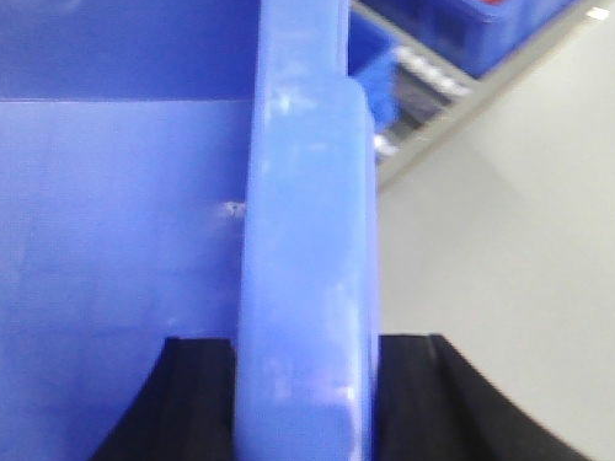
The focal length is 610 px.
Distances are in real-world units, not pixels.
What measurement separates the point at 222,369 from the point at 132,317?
18.2 centimetres

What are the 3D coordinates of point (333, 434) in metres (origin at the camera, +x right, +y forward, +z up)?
(0.004, 0.091, -0.030)

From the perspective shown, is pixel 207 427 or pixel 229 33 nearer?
pixel 207 427

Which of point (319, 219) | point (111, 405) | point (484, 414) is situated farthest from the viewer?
point (111, 405)

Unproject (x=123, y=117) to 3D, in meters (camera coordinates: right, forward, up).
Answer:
(-0.088, 0.287, 0.054)

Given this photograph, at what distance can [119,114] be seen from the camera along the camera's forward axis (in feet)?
0.942

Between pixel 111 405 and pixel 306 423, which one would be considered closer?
pixel 306 423

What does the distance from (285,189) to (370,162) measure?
1.7 cm

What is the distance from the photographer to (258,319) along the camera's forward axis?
0.100 metres

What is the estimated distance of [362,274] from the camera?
0.103m

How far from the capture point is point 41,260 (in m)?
0.284

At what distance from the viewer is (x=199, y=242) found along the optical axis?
0.292 m

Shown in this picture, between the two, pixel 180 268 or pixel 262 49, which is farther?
pixel 180 268

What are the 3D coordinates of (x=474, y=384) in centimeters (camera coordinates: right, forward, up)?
(2.5, 9.5, -2.4)

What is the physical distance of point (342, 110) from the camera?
115 mm

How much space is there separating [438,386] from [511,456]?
0.079ft

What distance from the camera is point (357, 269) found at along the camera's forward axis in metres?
0.103

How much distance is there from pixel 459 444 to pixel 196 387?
41mm

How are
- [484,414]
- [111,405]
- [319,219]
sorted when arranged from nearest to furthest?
[484,414]
[319,219]
[111,405]

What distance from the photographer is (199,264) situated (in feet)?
0.942

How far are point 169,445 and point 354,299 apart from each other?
3.6 centimetres

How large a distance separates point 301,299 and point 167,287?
0.613 feet

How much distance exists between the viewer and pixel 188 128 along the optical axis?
0.979ft
